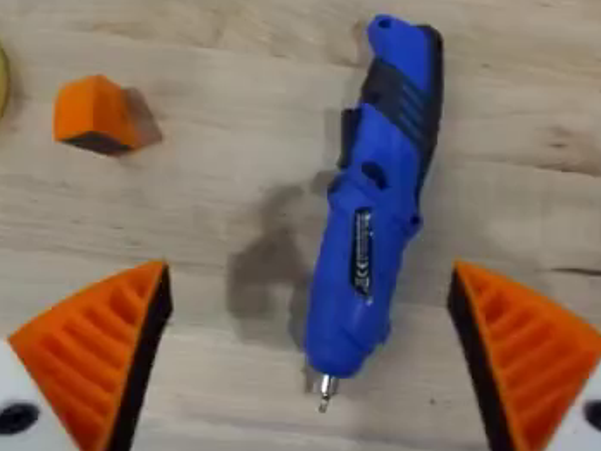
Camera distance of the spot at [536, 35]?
The range from the camera to the spot at [536, 35] is 0.387 m.

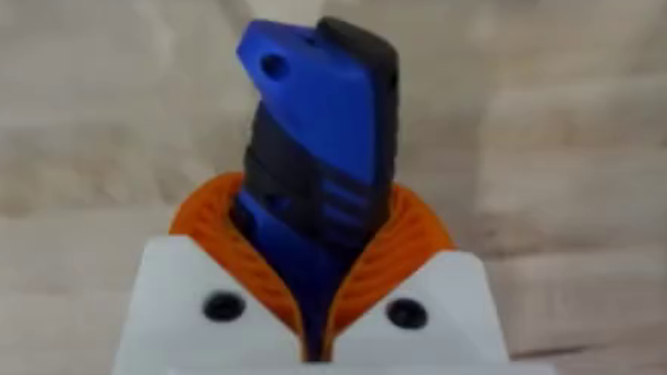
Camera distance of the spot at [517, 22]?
The range from the camera to the spot at [517, 22] is 0.297 m.

